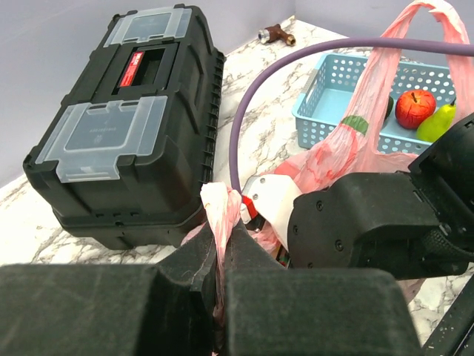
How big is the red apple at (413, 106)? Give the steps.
Real size ≈ 6.1 cm
Opposite edges: (401, 94), (425, 119)
Size in the image = √((425 − 401)² + (119 − 94)²) = 35 px
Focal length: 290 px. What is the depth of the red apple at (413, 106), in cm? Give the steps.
Distance from the camera = focal length × real size ÷ size in the image = 290 × 6.1 ÷ 35 = 50.5 cm
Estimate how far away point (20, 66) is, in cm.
52.2
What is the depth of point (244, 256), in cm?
8.7
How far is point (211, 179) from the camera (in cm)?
41.5
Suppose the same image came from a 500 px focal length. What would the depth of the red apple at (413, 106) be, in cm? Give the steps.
Distance from the camera = focal length × real size ÷ size in the image = 500 × 6.1 ÷ 35 = 87.1 cm
